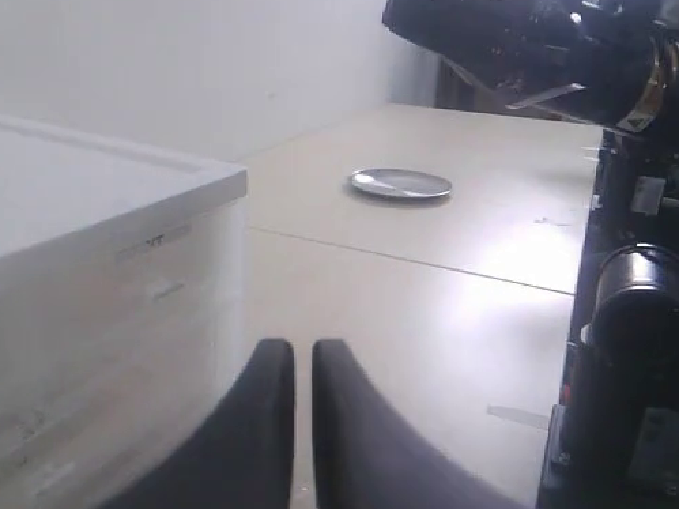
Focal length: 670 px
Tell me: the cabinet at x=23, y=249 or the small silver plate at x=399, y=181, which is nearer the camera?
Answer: the cabinet
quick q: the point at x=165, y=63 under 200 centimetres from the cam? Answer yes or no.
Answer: yes
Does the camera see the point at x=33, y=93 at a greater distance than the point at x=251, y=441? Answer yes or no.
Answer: yes
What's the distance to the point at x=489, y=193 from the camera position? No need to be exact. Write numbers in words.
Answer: one hundred nineteen centimetres
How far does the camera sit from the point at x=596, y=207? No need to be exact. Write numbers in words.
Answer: one hundred fourteen centimetres
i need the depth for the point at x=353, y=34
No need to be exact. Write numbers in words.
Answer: one hundred fifty-eight centimetres
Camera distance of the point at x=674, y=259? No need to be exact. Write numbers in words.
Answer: forty-nine centimetres
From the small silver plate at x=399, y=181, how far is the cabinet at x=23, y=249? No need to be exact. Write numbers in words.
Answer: ninety-four centimetres
